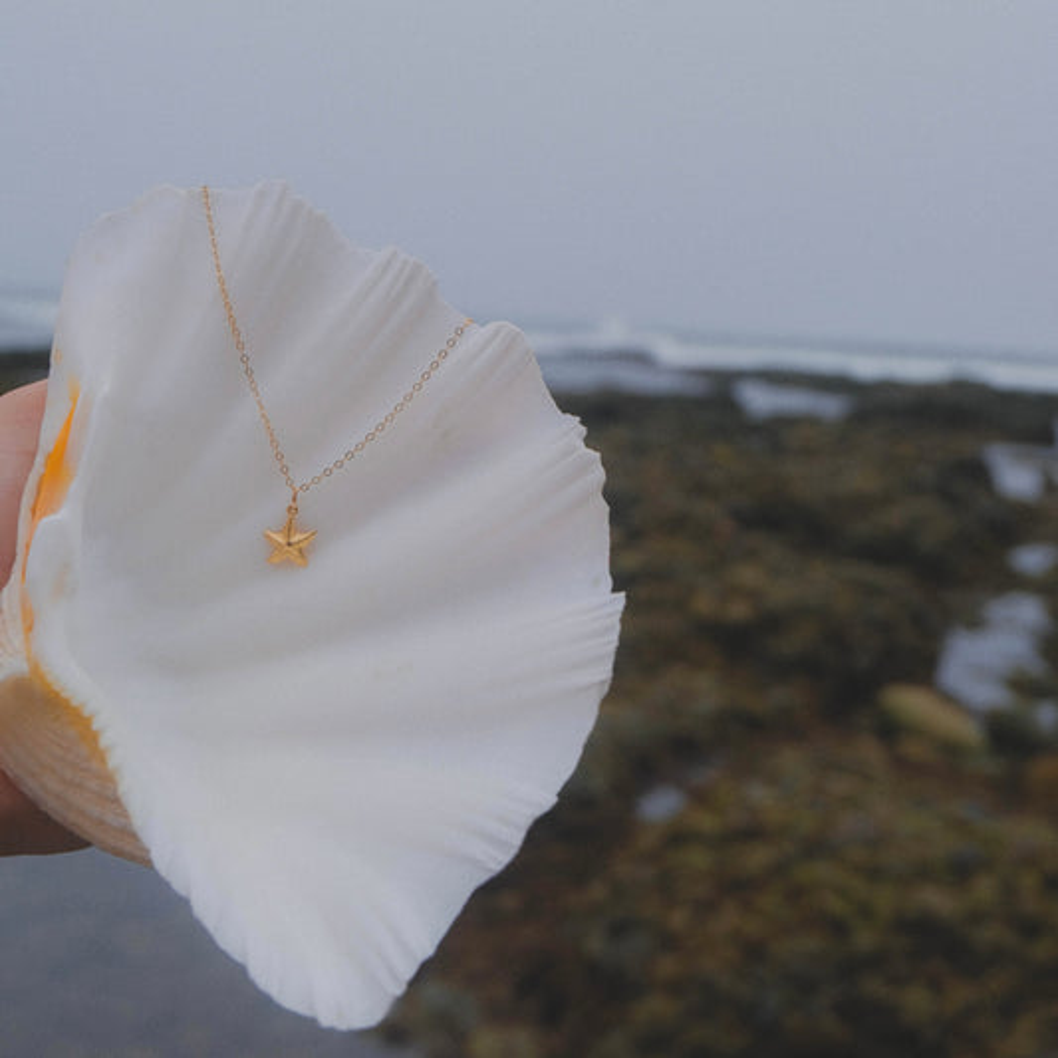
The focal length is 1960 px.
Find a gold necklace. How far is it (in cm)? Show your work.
Position in the image: (290, 530)
Opposite edges: (203, 185), (306, 562)
Size in the image = √((306 − 203)² + (562 − 185)²) = 391 px
True size ≈ 6.6 cm
Distance = focal length × true size ÷ size in the image = 1960 × 6.6 ÷ 391 = 33.1 cm
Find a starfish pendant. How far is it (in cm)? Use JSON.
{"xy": [290, 540], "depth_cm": 32.9}
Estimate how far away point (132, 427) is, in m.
0.314
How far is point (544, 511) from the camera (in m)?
0.329
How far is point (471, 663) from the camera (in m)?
0.321
